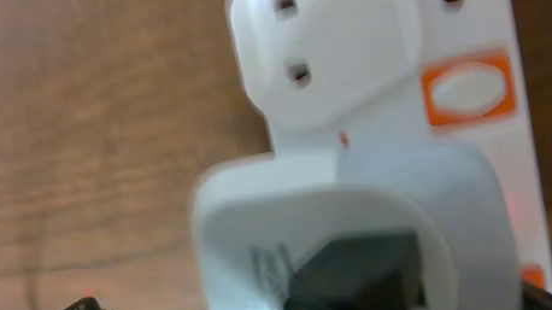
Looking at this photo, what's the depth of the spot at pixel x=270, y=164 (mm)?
83mm

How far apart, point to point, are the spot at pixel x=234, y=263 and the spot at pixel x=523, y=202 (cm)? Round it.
7cm

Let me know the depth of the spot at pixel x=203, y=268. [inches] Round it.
4in

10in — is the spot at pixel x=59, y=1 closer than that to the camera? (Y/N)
Y

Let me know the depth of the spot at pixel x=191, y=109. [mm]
151mm

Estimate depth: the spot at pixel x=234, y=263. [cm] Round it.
8cm

